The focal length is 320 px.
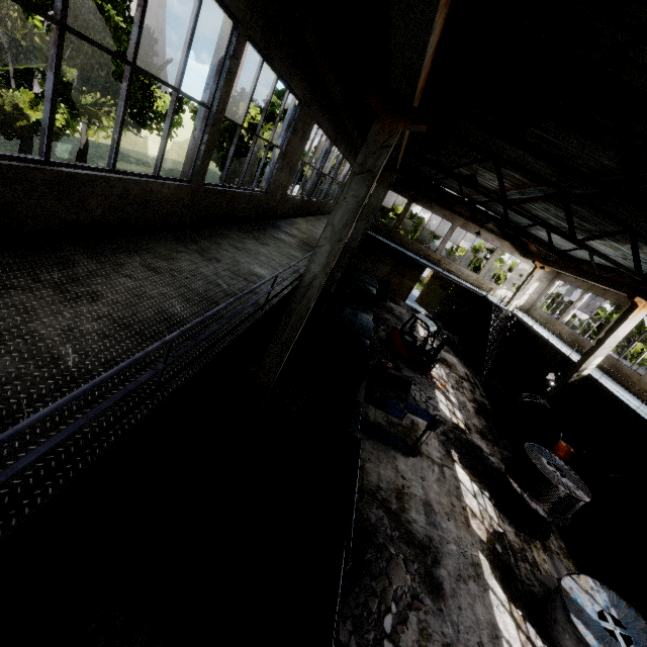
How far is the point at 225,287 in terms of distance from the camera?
17.0 ft

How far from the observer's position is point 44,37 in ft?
39.8

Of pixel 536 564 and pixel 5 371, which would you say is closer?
pixel 5 371

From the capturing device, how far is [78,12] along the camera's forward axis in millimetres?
12234

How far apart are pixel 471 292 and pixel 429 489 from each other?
22.0 metres

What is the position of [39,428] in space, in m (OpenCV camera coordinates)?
(-1.85, 0.68, 2.11)

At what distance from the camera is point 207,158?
241 inches

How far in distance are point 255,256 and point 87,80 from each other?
12.6 m

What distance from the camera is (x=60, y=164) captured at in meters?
3.67

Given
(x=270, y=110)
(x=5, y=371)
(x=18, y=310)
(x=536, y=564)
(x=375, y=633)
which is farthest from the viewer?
(x=270, y=110)

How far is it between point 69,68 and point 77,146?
15864 millimetres

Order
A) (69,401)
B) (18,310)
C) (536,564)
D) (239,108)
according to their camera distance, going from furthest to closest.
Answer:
(239,108)
(536,564)
(18,310)
(69,401)

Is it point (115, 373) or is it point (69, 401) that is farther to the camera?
point (115, 373)

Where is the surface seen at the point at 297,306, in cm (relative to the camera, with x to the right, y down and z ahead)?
(-56, -36, 697)

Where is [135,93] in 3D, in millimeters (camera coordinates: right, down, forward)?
(-7794, -9559, 13445)

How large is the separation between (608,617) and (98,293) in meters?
11.6

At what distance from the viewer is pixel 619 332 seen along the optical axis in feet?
47.0

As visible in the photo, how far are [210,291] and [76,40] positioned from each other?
51.6 ft

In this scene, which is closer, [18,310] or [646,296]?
[18,310]

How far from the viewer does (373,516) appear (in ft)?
25.7

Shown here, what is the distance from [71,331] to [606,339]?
19.0m

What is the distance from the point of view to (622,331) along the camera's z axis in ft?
46.8

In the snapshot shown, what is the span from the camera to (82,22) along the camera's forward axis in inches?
489
